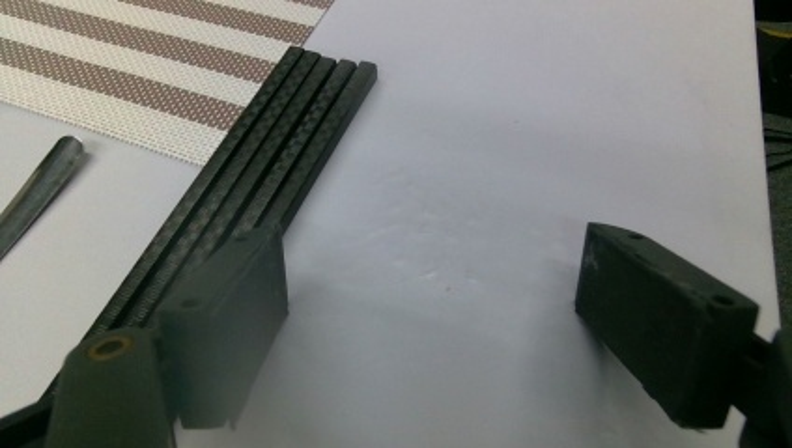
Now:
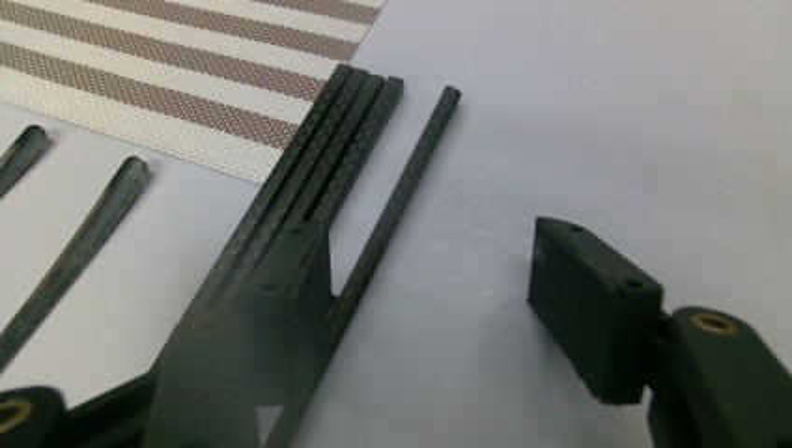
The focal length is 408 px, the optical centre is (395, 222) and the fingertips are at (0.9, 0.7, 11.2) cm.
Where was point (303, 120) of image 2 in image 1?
[250, 101]
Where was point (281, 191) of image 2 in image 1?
[222, 172]
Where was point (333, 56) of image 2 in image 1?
[286, 39]
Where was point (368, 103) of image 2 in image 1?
[318, 85]
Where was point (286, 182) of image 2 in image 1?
[229, 163]
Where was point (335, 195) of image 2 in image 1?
[279, 176]
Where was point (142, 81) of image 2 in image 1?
[84, 60]
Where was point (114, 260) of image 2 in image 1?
[42, 244]
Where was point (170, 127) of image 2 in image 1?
[111, 108]
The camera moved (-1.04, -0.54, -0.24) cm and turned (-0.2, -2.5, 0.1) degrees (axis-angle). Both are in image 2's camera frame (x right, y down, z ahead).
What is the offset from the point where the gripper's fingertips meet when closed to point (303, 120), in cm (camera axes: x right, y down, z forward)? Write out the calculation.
Match in image 1: (250, 101)
Lens distortion: small
Corrected for the turn = (250, 101) rotated by (0.2, 2.5, -0.1) degrees = (269, 101)
Disparity in x = 269 − 303 = -34 px
Pixels from centre = 269 − 395 = -126 px
Depth = (focal length × move right − pixels from centre × move ahead) ÷ disparity = (408 × (-1.04) − (-126) × (-0.24)) ÷ (-34) = (-424.32 − 30.24) ÷ (-34) = -454.56 ÷ (-34) = 13.4 cm
Right of the camera = (x − centre x) × depth ÷ focal length = (303 − 395) × 13.4 ÷ 408 = -3.0 cm
Down from the camera = (y − centre y) × depth ÷ focal length = (120 − 222) × 13.4 ÷ 408 = -3.4 cm
From the fingertips = (right, down, depth) − fingertips = (-3.0, -3.4, 13.4) − (0.9, 0.7, 11.2) = (-3.9, -4.1, 2.2) cm
Would the fingertips close on that exact spot? no
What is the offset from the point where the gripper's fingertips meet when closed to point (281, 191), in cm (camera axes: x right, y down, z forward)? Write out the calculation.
Match in image 1: (222, 172)
Lens distortion: small
Corrected for the turn = (222, 172) rotated by (0.2, 2.5, -0.1) degrees = (242, 172)
Disparity in x = 242 − 281 = -39 px
Pixels from centre = 242 − 395 = -153 px
Depth = (focal length × move right − pixels from centre × move ahead) ÷ disparity = (408 × (-1.04) − (-153) × (-0.24)) ÷ (-39) = (-424.32 − 36.72) ÷ (-39) = -461.04 ÷ (-39) = 11.8 cm
Right of the camera = (x − centre x) × depth ÷ focal length = (281 − 395) × 11.8 ÷ 408 = -3.3 cm
Down from the camera = (y − centre y) × depth ÷ focal length = (191 − 222) × 11.8 ÷ 408 = -0.9 cm
From the fingertips = (right, down, depth) − fingertips = (-3.3, -0.9, 11.8) − (0.9, 0.7, 11.2) = (-4.2, -1.6, 0.6) cm
Would the fingertips close on that exact spot? maybe
